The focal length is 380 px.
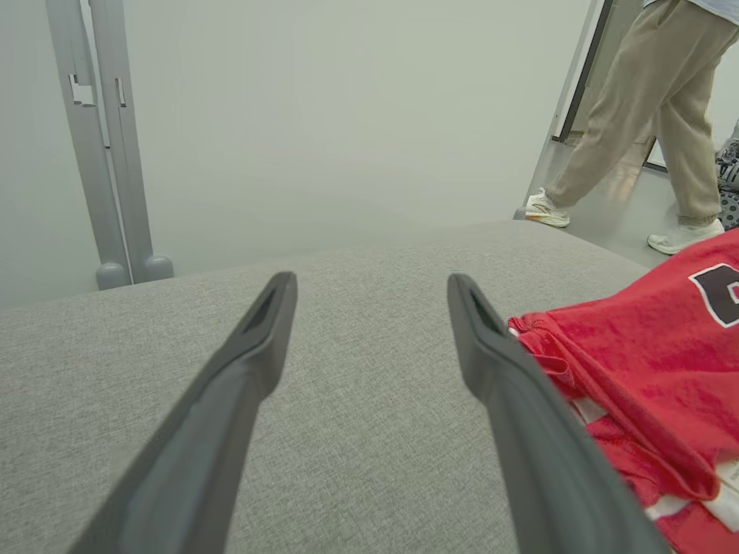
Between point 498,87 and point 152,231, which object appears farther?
point 498,87

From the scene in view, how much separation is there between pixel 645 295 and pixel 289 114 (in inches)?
21.71

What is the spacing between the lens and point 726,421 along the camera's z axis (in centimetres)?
21.7

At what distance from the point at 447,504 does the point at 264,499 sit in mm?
91

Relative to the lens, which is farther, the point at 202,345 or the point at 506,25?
the point at 506,25

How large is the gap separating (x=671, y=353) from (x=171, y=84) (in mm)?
622

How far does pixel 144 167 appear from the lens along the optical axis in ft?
1.738

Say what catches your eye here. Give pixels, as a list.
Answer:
- shoes (546, 210)

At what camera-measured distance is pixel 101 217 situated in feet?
1.736

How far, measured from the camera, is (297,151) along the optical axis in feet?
2.125

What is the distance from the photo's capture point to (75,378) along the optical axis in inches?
8.69

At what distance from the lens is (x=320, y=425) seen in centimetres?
21.8

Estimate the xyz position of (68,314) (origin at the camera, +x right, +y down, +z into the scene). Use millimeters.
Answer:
(-235, 29, 282)

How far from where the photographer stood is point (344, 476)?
194 millimetres

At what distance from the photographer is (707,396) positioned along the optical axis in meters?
0.227

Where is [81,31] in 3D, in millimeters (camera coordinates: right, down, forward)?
(-347, -297, 418)

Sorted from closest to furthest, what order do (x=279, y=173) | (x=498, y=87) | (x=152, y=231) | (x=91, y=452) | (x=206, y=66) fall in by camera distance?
(x=91, y=452) → (x=206, y=66) → (x=152, y=231) → (x=279, y=173) → (x=498, y=87)
